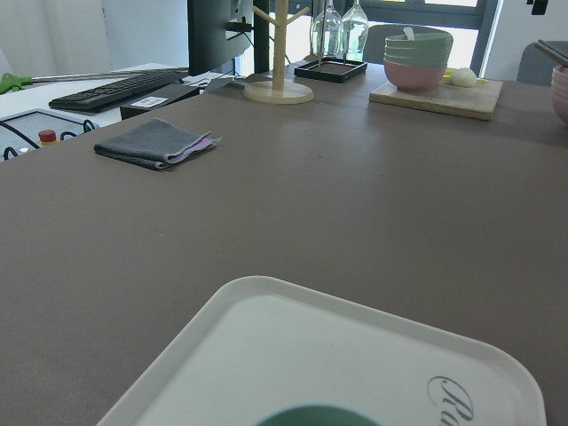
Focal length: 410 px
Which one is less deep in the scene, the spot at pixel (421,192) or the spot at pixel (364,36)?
the spot at pixel (421,192)

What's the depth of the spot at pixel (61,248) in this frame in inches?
~14.5 inches

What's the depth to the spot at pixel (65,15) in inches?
~79.0 inches

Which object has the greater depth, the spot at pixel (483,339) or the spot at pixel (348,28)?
the spot at pixel (348,28)

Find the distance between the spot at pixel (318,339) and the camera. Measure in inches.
~11.3 inches

